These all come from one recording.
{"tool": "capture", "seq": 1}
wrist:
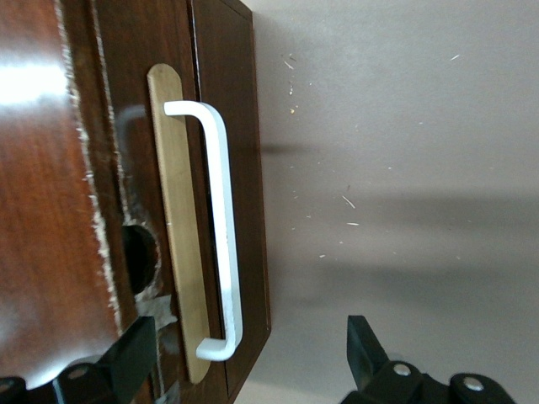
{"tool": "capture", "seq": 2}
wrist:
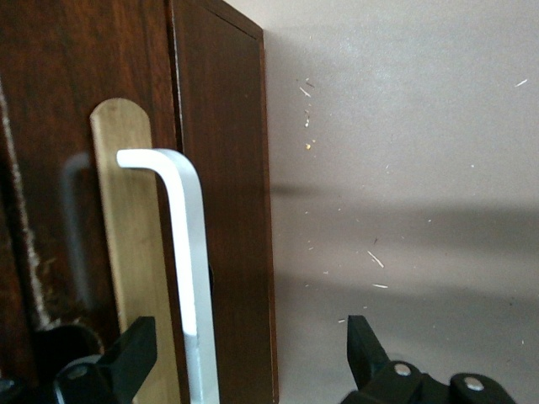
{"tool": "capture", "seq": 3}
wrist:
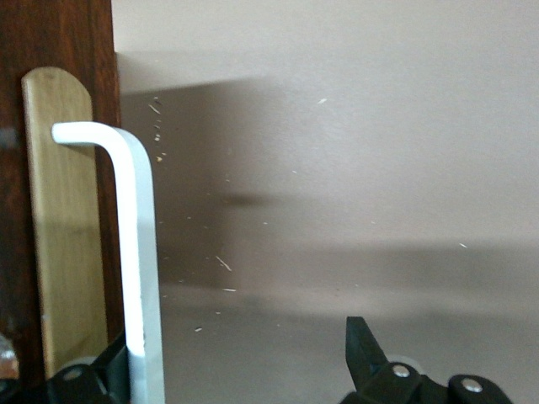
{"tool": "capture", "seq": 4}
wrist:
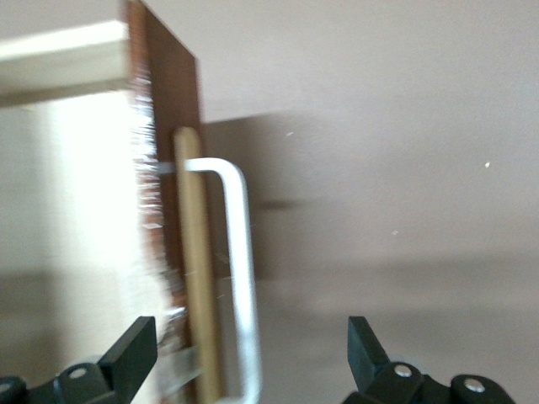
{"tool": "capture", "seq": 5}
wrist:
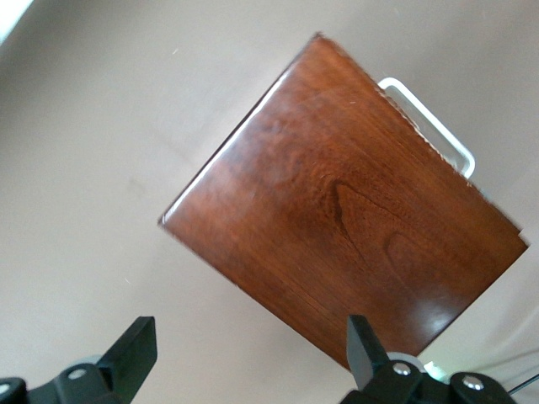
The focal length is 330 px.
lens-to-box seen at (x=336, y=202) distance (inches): 13.8
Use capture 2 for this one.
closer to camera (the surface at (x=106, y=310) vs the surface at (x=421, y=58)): surface at (x=106, y=310)
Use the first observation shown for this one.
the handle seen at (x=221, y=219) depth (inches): 7.2
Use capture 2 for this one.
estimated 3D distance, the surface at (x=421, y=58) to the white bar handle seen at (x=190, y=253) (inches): 7.8
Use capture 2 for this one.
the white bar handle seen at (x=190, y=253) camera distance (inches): 4.9
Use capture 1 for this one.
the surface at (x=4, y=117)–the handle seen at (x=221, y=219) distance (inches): 4.4
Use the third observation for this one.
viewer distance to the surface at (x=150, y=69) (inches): 10.6
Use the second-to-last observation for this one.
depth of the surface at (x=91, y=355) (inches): 10.6
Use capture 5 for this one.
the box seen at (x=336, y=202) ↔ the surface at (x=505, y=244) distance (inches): 8.1
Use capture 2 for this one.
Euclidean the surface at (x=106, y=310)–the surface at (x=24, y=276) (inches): 1.4
